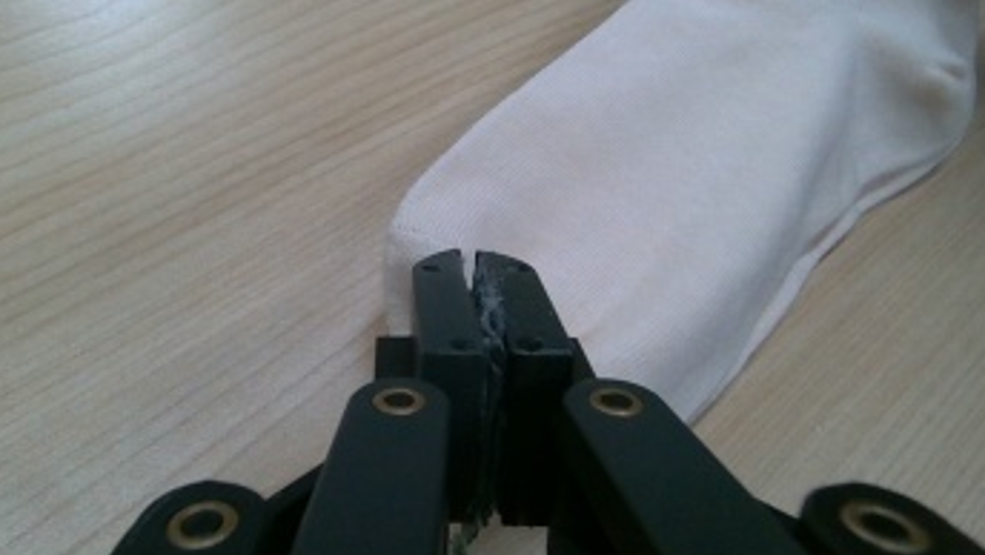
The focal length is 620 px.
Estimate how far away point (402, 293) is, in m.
0.120
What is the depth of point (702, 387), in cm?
13.0
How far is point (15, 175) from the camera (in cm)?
13.8
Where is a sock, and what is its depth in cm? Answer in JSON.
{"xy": [685, 158], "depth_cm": 13.9}
